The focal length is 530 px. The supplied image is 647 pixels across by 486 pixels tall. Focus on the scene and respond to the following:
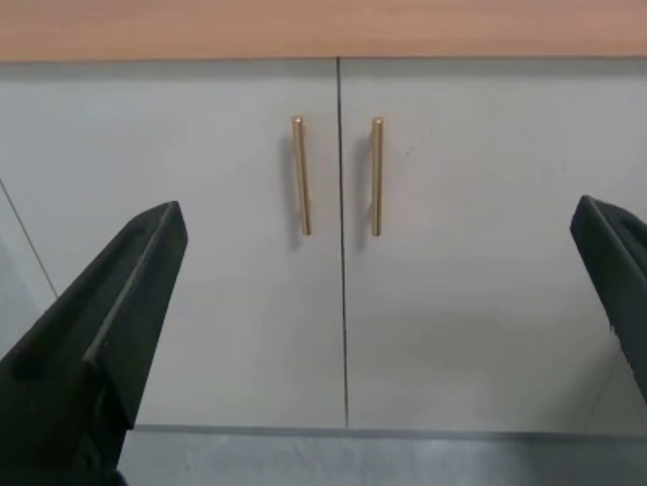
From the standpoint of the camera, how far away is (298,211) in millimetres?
616

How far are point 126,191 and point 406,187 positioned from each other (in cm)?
31.5

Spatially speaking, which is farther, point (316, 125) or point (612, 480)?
point (612, 480)

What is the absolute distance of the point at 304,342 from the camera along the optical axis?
772mm

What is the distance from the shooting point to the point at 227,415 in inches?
35.66

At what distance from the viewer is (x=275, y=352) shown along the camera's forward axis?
2.598ft

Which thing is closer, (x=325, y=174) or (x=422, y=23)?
(x=422, y=23)

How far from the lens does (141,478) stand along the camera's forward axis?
3.209 ft

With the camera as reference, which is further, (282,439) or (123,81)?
(282,439)

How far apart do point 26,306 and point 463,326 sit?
593 mm

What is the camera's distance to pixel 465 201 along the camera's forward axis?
0.59 m

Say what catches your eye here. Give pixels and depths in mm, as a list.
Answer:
- cabinet doors (345, 298): 709 mm

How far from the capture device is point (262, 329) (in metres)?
0.76

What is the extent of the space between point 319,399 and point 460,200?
0.44 metres

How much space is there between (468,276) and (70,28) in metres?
0.52

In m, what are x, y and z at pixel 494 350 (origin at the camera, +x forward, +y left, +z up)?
(0.765, -0.247, -0.156)

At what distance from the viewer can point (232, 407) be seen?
35.07 inches

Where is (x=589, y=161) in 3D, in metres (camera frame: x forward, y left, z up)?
(0.552, -0.281, 0.087)
